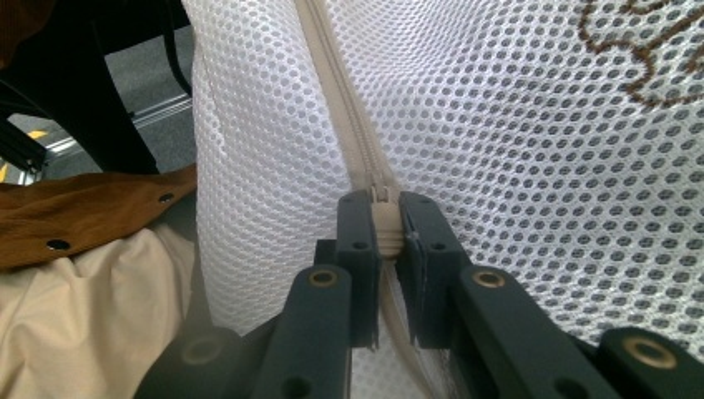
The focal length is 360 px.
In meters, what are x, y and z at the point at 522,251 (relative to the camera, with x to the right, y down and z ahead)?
(0.052, 0.016, 0.109)

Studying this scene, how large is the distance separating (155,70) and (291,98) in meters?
1.639

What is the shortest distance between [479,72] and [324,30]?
6.3 cm

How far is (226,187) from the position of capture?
0.431ft

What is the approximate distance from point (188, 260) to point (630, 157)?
0.324m

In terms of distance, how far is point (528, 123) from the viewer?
112 mm

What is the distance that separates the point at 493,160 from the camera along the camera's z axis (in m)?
0.117

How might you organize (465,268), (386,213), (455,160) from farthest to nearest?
(455,160), (386,213), (465,268)

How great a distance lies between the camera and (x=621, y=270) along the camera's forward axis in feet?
0.312

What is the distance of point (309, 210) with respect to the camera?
0.120 meters

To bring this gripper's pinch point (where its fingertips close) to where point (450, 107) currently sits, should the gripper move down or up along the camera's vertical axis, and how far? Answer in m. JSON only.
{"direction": "up", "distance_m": 0.038}

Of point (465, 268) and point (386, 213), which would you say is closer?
point (465, 268)

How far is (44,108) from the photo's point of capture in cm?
38.8

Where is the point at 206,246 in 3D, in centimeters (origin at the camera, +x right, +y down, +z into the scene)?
(-5.5, 1.8, 13.7)

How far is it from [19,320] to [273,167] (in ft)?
0.792

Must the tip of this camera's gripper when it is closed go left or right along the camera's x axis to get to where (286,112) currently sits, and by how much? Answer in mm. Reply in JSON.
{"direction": "left", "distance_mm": 30}

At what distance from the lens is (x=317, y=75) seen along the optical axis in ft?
0.421

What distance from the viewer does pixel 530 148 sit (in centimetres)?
11.1

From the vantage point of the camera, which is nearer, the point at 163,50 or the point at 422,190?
the point at 422,190

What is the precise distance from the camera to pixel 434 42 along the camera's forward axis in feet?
0.484

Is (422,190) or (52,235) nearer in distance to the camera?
(422,190)

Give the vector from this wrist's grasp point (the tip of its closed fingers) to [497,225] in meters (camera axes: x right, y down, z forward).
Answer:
(0.037, 0.002, 0.001)

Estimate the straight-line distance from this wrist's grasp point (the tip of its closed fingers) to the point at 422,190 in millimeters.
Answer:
19

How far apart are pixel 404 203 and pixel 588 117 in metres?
0.059

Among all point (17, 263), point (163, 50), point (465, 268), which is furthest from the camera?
point (163, 50)

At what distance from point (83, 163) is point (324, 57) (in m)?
1.438

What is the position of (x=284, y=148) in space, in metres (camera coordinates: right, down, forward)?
(-0.022, -0.016, 0.118)
